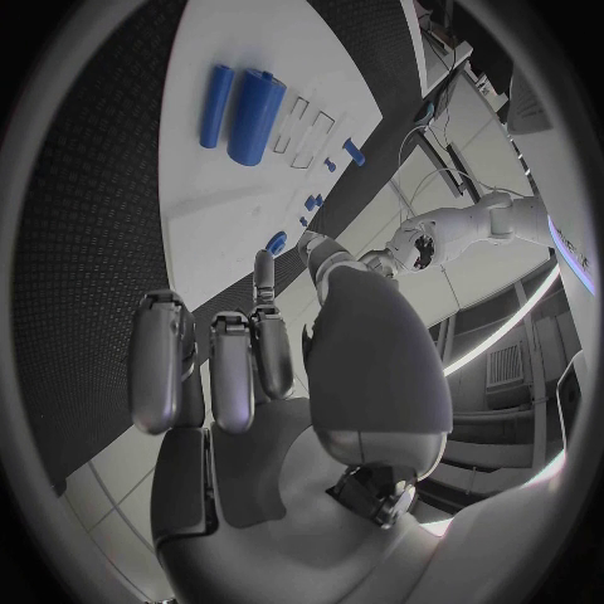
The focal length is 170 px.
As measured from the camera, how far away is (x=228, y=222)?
8.32 inches

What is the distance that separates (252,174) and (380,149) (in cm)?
49.8

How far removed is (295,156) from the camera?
0.620ft

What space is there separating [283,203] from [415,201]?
141.2cm

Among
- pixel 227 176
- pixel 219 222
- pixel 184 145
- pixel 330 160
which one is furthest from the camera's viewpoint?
pixel 330 160

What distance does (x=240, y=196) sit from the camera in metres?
0.191

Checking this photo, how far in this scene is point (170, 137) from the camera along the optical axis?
7.7 cm

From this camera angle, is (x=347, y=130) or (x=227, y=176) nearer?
(x=227, y=176)

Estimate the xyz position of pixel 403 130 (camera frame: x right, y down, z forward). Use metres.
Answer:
(0.366, -0.473, 0.406)

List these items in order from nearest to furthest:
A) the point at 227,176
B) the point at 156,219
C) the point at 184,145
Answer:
the point at 184,145 < the point at 156,219 < the point at 227,176

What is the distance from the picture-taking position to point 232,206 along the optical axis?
0.637 ft

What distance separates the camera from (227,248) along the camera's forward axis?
10.23 inches

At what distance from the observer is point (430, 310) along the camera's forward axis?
122.7 centimetres

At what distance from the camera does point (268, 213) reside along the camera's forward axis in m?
0.276

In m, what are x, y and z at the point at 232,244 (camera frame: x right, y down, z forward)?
(-0.109, -0.074, 0.264)

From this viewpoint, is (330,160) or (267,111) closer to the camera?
(267,111)

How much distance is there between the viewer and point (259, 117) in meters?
0.094

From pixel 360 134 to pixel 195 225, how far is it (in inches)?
12.43

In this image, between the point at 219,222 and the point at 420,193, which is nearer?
the point at 219,222

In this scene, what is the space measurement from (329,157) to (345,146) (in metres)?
0.036

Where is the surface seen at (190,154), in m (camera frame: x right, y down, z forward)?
(-0.085, -0.094, 0.100)

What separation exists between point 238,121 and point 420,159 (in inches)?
60.02

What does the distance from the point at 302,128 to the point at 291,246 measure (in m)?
0.383
